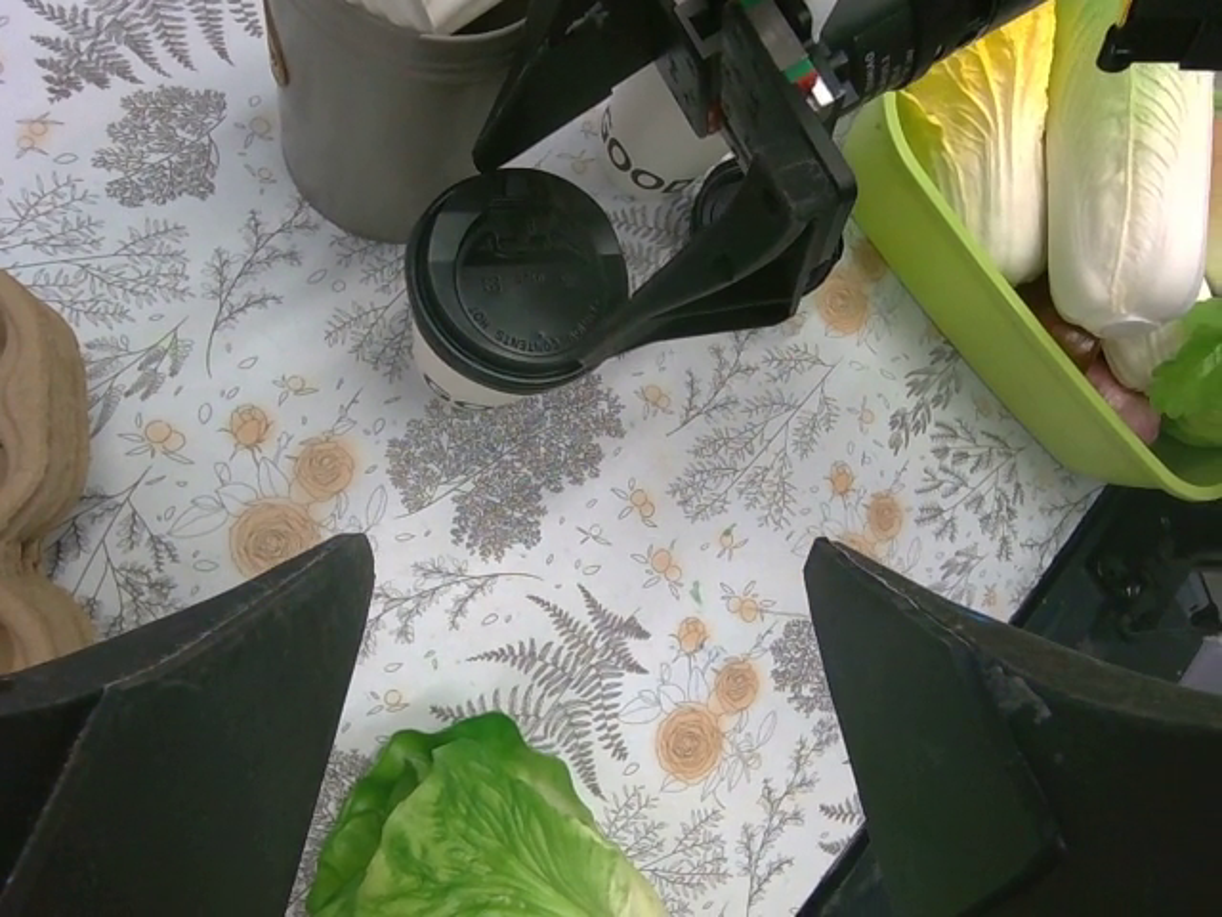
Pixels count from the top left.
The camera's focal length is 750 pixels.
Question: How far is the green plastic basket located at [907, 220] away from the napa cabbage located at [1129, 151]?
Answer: 0.113 metres.

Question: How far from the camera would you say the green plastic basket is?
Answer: 0.449 metres.

